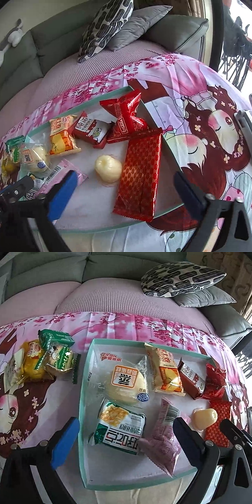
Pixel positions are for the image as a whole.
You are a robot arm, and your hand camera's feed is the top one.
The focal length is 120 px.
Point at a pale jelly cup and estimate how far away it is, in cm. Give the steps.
Location: (109, 169)
Edges: (95, 170), (122, 170)
Span in pixels = 122 − 95 = 27 px
Physical span ≈ 3.6 cm
Distance from the camera = focal length × physical span ÷ span in pixels = 120 × 3.6 ÷ 27 = 16.0 cm
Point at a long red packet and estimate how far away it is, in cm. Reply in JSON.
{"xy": [140, 174], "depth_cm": 14.3}
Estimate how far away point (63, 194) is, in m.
0.078
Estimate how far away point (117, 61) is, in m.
0.383
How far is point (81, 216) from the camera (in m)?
0.146
